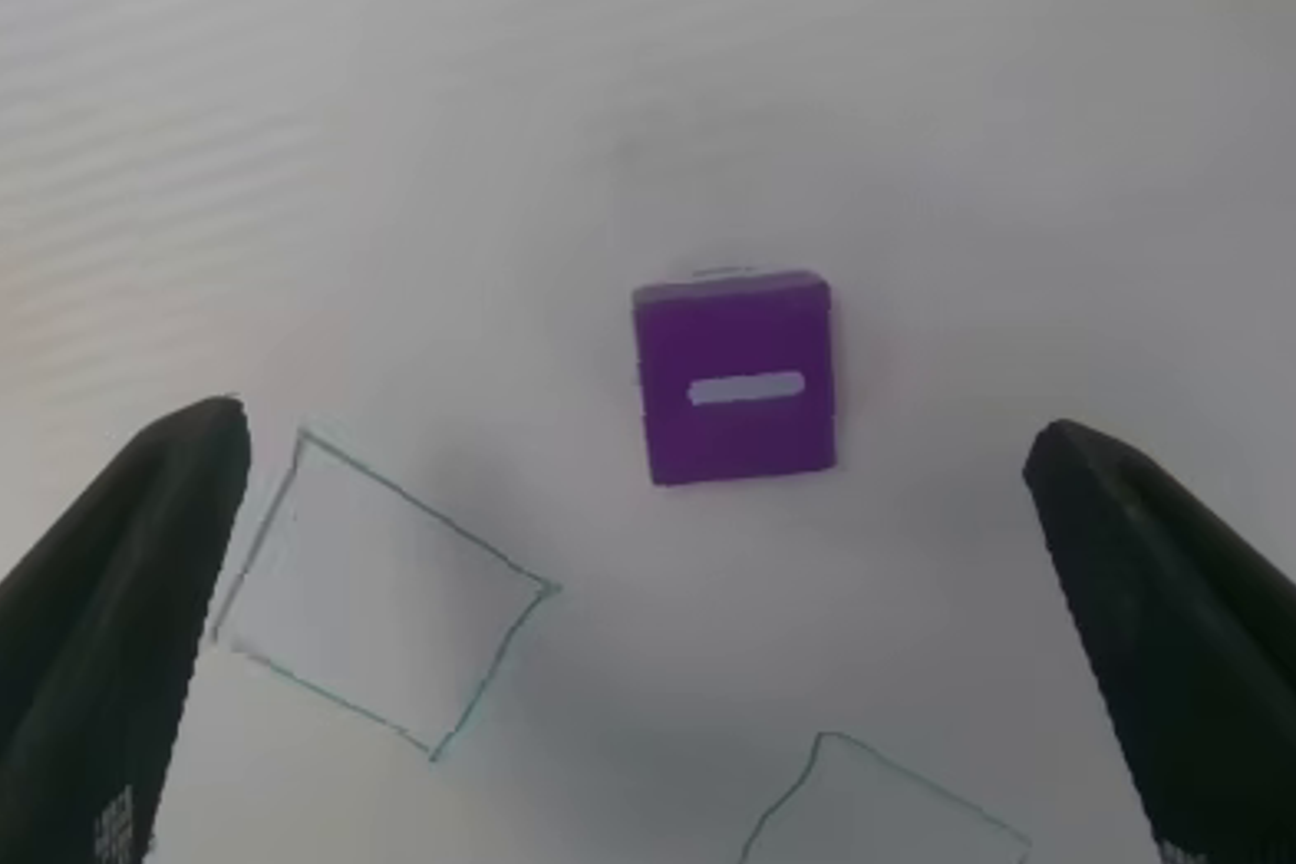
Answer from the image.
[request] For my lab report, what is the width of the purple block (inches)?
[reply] 1.2 inches
